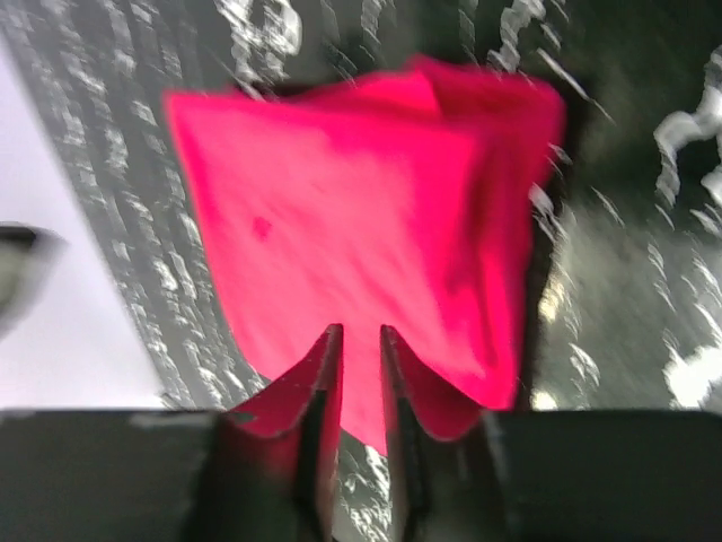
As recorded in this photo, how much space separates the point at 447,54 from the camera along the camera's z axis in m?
0.169

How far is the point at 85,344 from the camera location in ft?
2.341

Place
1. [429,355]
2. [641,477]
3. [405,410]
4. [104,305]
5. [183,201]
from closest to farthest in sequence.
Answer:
[641,477] → [405,410] → [429,355] → [183,201] → [104,305]

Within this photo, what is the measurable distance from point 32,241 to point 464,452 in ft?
0.808

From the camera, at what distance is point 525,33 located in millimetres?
147

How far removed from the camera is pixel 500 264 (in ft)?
0.535

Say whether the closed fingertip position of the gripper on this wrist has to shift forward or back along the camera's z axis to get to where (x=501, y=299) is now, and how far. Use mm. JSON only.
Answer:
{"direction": "forward", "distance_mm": 23}

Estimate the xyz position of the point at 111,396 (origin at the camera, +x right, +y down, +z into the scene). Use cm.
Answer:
(-44.5, 21.2, 76.6)

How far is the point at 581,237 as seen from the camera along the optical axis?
0.164 m

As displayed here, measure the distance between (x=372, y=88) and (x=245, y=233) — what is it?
0.141m

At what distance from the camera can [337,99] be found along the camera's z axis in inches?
7.19

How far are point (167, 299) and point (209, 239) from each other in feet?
0.927

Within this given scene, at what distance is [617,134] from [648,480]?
0.462ft

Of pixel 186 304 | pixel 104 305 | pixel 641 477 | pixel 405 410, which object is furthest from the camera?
pixel 104 305

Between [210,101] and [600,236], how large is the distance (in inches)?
8.19

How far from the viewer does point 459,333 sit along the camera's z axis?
0.597ft

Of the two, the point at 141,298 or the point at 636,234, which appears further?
the point at 141,298

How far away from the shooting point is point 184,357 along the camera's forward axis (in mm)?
601

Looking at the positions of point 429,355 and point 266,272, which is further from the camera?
point 266,272

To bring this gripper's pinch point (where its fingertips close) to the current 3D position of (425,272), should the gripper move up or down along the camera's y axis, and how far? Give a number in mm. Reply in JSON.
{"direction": "up", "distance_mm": 21}

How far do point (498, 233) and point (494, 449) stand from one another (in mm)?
132

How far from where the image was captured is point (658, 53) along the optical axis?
0.126 metres

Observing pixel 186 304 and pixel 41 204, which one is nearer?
pixel 186 304

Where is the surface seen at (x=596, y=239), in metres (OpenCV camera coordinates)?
(0.085, -0.013, 0.161)

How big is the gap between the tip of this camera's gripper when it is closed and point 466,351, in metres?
0.058

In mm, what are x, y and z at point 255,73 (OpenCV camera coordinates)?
(-62, -114, 248)

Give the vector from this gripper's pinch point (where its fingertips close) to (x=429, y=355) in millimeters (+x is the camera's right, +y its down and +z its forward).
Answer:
(30, 16, 49)
